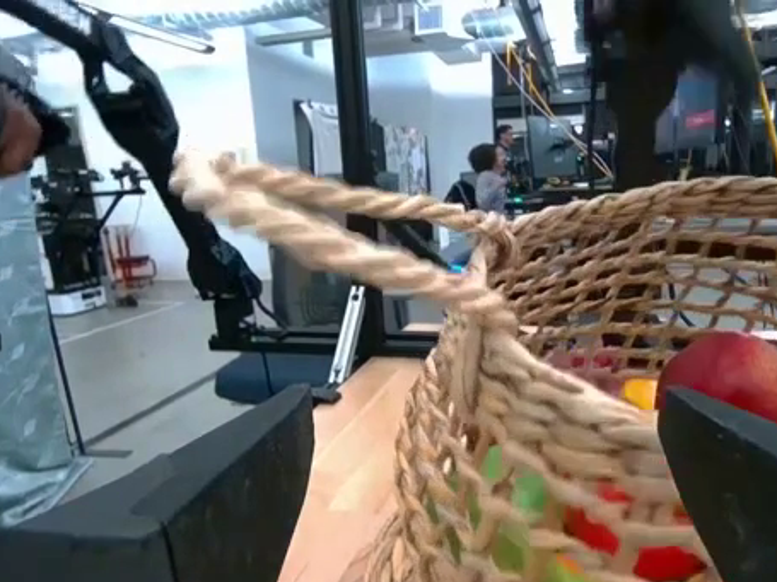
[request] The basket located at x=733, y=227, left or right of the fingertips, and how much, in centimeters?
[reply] right 17.5
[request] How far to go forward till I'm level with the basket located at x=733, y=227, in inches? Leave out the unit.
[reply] 10.0
